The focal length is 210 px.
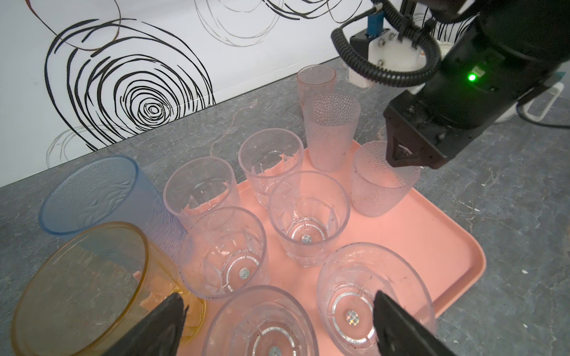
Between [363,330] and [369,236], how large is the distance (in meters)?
0.10

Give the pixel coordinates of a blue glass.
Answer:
(90, 193)

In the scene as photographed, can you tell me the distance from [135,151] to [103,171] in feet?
0.88

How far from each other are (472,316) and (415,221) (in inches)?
4.18

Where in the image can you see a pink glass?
(317,81)

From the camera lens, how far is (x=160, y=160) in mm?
412

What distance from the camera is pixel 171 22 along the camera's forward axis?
426mm

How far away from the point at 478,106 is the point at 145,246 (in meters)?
0.26

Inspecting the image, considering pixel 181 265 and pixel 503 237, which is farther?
pixel 503 237

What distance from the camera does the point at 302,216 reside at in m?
0.31

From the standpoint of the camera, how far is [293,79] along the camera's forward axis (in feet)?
1.82

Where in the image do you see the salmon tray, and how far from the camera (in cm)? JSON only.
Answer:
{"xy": [434, 251], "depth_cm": 26.1}

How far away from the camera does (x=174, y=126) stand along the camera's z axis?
0.48 meters

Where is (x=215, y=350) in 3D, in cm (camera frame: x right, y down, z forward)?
(-5.5, 12.7, 15.9)

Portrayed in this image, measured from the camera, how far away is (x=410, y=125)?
0.584 ft

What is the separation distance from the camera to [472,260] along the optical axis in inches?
9.78

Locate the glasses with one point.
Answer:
(308,216)

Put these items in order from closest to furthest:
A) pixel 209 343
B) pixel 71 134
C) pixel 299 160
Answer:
1. pixel 209 343
2. pixel 299 160
3. pixel 71 134

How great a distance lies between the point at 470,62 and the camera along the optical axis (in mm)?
146

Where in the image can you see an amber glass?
(80,284)

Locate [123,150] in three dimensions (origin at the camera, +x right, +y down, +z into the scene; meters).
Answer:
(-0.350, -0.055, 0.442)

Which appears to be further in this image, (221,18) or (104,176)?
(221,18)

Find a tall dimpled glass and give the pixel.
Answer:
(333,129)
